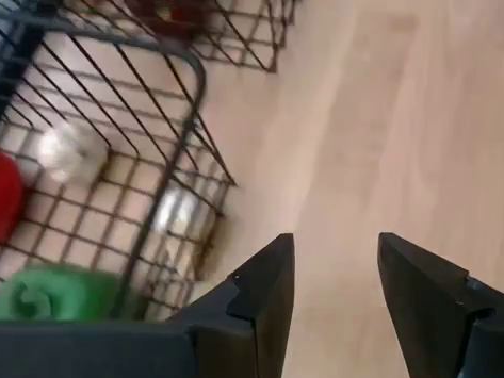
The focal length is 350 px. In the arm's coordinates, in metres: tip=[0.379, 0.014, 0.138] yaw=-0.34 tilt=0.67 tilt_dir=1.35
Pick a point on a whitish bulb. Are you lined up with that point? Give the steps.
Whitish bulb: at (72, 147)
Going straight down, the gripper lands at: (338, 284)
Offset right in the picture ≈ -0.196 m
Offset up in the picture ≈ 0.099 m
Picture right, in the arm's axes = (cos(yaw), sin(yaw)) = (cos(-0.34), sin(-0.34)) = (0.943, -0.333)
Picture up, in the arm's axes = (-sin(yaw), cos(yaw)) = (0.333, 0.943)
Move = offset right × picture right + offset up × picture up = -0.196 × (0.943, -0.333) + 0.099 × (0.333, 0.943) = (-0.152, 0.159) m
New position = tip + move = (0.379, 0.014) + (-0.152, 0.159) = (0.227, 0.173) m
Distance to move = √((-0.152)² + 0.159²) = 0.220 m
Lined up (within 0.02 m)? 0.220 ≥ 0.02, so no
